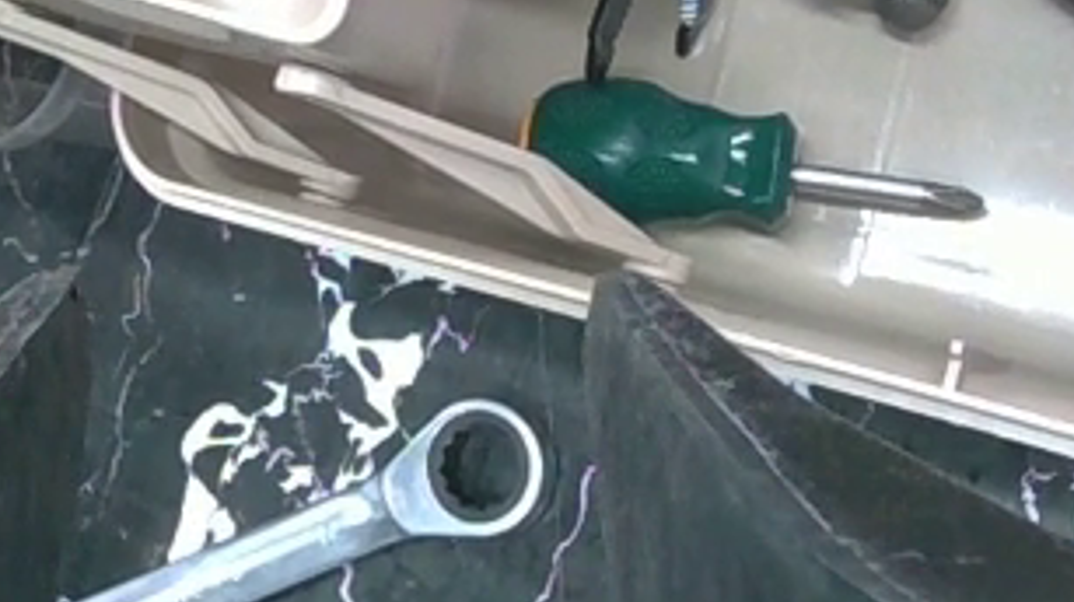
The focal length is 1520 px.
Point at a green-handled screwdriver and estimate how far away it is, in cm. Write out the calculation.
Location: (673, 159)
Edge pixels: (528, 125), (888, 213)
Size in pixels = √((888 − 528)² + (213 − 125)²) = 371 px
True size ≈ 8.1 cm
Distance from the camera = focal length × true size / size in pixels = 1520 × 8.1 / 371 = 33.2 cm
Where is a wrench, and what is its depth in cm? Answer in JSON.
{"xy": [428, 495], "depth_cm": 36.2}
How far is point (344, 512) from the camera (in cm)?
37.6
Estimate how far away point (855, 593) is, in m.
0.073
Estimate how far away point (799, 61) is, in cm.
35.1
